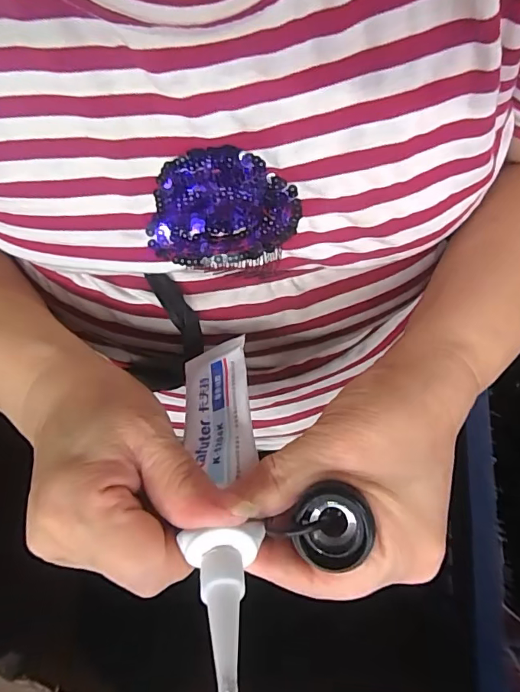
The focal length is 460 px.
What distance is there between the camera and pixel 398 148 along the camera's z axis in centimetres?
18.2

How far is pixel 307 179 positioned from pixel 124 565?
0.544 ft

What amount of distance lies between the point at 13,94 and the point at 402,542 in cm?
23.0

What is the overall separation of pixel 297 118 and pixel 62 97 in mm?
97

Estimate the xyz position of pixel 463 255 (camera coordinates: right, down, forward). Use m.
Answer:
(0.106, -0.047, 0.234)

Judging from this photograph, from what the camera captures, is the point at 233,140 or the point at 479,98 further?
the point at 233,140

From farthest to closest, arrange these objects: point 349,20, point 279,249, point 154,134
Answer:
point 279,249 → point 154,134 → point 349,20

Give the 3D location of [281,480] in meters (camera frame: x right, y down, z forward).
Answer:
(0.008, 0.050, 0.177)

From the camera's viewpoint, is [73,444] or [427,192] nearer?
[73,444]

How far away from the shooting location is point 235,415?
209mm

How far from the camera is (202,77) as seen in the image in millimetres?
180

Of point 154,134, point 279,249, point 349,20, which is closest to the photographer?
point 349,20

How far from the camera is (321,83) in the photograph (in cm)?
17.7

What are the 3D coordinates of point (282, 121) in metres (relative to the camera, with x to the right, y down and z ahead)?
(0.009, -0.095, 0.187)

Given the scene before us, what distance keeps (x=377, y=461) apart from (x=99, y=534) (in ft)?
0.327

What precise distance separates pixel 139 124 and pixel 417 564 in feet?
0.667

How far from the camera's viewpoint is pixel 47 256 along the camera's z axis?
23.0cm

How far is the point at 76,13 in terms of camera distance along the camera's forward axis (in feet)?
0.539

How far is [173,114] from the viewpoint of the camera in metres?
0.189

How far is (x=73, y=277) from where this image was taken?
26.9 cm

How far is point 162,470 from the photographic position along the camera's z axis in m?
0.177

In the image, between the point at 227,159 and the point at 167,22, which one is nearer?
the point at 167,22

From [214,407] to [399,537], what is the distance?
0.314ft
